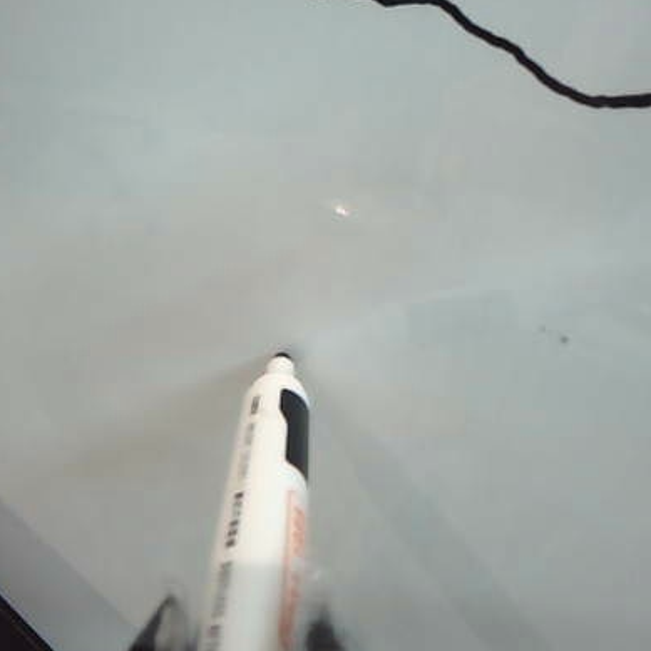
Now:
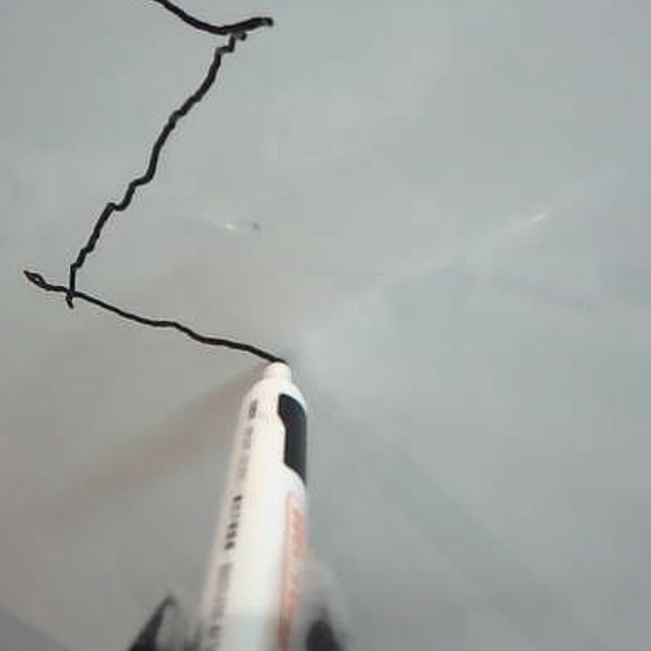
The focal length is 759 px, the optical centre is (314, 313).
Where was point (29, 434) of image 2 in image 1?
[200, 478]
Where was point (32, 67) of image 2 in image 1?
[311, 99]
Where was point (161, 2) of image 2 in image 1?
[513, 53]
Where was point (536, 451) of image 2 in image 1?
out of view
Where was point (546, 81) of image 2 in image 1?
out of view
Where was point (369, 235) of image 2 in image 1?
out of view
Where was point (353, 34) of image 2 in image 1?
out of view
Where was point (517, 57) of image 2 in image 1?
out of view
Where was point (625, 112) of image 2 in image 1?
out of view
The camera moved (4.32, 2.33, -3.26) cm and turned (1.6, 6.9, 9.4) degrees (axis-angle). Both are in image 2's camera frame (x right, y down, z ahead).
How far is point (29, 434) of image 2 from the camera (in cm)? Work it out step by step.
Match in image 1: (200, 478)
Lens distortion: small
Without the rotation = (200, 478) rotated by (-1.6, -6.9, -9.4) degrees = (135, 529)
Disparity in x = 135 - 29 = 106 px
Pixels from centre = 135 - 314 = -179 px
Depth = (focal length * move right - pixels from centre * move ahead) / disparity = (759 * 4.32 - (-179) * (-3.26)) / 106 = (3278.88 - 583.54) / 106 = 2695.34 / 106 = 25.4 cm
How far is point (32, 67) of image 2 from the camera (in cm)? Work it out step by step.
Match in image 1: (311, 99)
Lens distortion: small
Without the rotation = (311, 99) rotated by (-1.6, -6.9, -9.4) degrees = (186, 130)
Disparity in x = 186 - 32 = 154 px
Pixels from centre = 186 - 314 = -128 px
Depth = (focal length * move right - pixels from centre * move ahead) / disparity = (759 * 4.32 - (-128) * (-3.26)) / 154 = (3278.88 - 417.28) / 154 = 2861.6 / 154 = 18.6 cm
